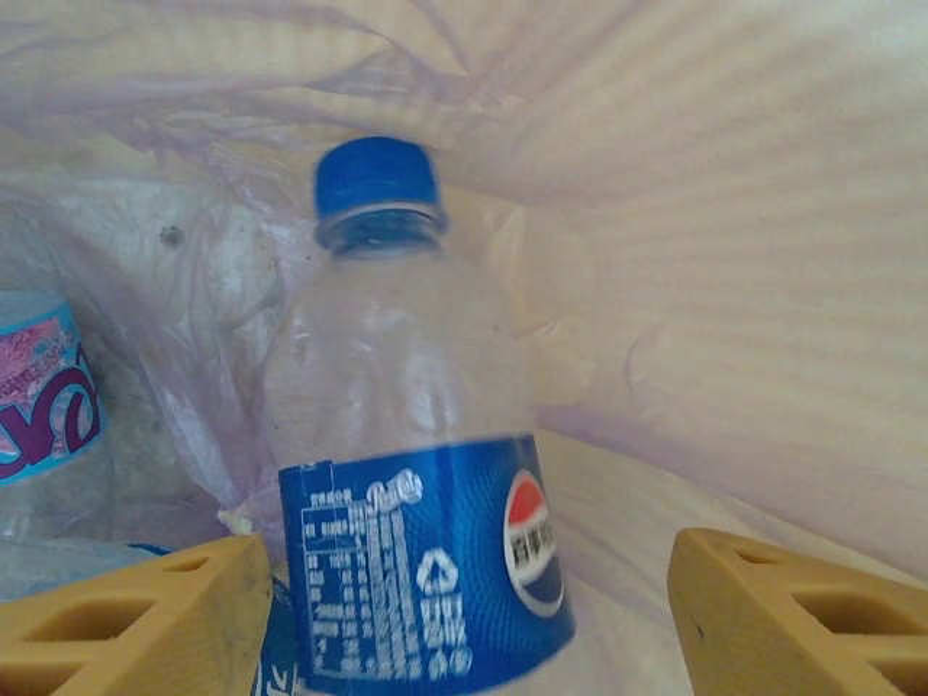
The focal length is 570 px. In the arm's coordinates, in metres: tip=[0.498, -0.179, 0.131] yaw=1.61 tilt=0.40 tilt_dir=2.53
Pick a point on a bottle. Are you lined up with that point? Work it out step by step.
Bottle: at (413, 435)
Where the gripper would land: (468, 559)
Error right in the picture ≈ -0.006 m
Error up in the picture ≈ 0.019 m
Picture right, in the arm's axes = (cos(yaw), sin(yaw)) = (cos(1.61), sin(1.61)) = (-0.039, 0.999)
Picture up, in the arm's axes = (-sin(yaw), cos(yaw)) = (-0.999, -0.039)
Move = error right × picture right + error up × picture up = -0.006 × (-0.039, 0.999) + 0.019 × (-0.999, -0.039) = (-0.019, -0.007) m
Target = tip + move = (0.498, -0.179) + (-0.019, -0.007) = (0.479, -0.186) m
Distance to move = √((-0.019)² + (-0.007)²) = 0.02025 m
Lined up (within 0.02 m)? 0.02025 ≥ 0.02, so no
